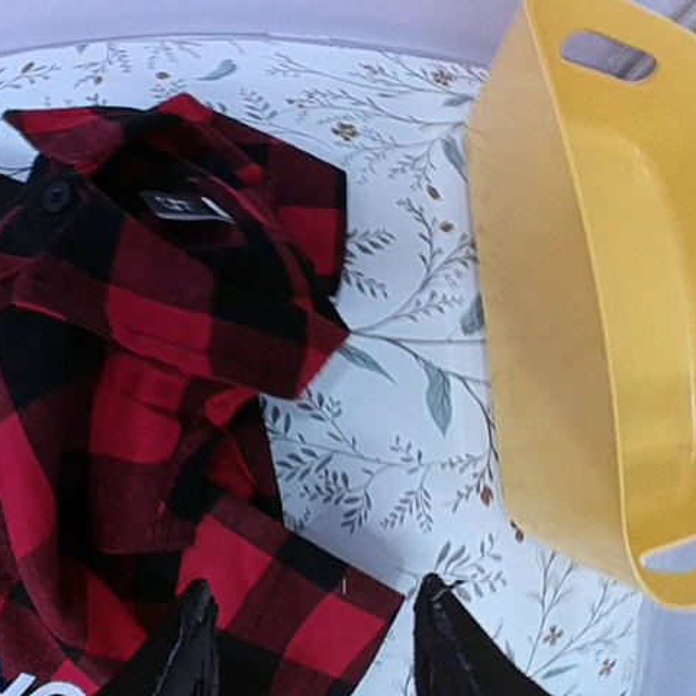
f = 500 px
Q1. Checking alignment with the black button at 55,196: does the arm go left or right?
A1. Left.

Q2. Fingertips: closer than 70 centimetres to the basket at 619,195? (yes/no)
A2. Yes.

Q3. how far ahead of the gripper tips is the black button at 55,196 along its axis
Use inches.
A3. 3.9 inches.

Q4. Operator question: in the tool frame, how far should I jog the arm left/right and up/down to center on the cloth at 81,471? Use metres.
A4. Left: 0.082 metres / down: 0.022 metres.

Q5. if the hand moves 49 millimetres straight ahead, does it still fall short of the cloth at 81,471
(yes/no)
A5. Yes.

